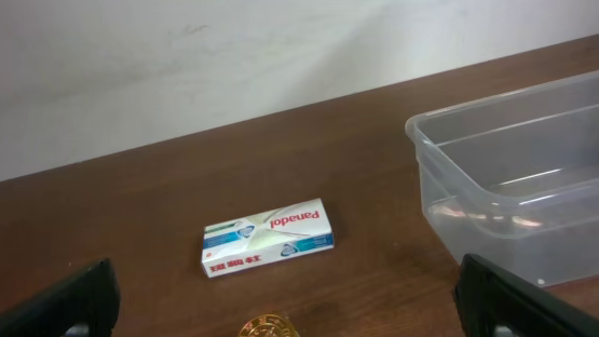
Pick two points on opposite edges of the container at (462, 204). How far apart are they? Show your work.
Physical span ~ 15.8 cm
Edge pixels: (518, 91), (561, 282)
Span in pixels = sqrt((561 - 518)**2 + (282 - 91)**2) = 196 px
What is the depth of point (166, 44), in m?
0.566
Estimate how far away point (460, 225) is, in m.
0.271
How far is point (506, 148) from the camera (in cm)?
32.7
